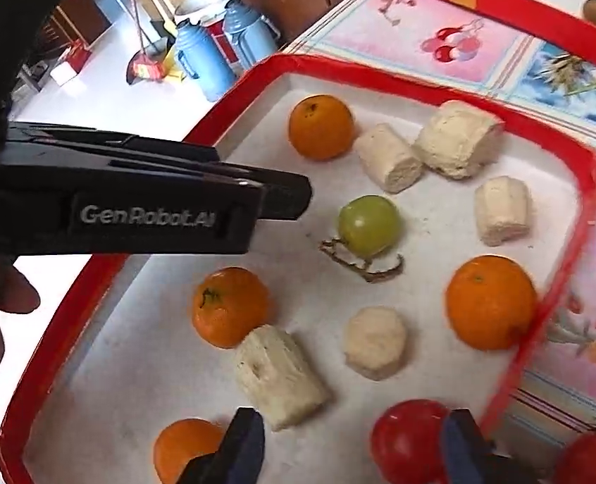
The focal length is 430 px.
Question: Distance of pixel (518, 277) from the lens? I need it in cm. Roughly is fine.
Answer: 14 centimeters

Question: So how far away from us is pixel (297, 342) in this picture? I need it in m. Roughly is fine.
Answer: 0.19 meters

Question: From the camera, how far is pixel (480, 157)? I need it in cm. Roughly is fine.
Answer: 19 centimeters

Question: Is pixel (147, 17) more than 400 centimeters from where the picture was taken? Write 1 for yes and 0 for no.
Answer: 0

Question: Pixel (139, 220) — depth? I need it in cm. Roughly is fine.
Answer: 9 centimeters

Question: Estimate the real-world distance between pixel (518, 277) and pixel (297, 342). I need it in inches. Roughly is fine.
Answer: 4 inches

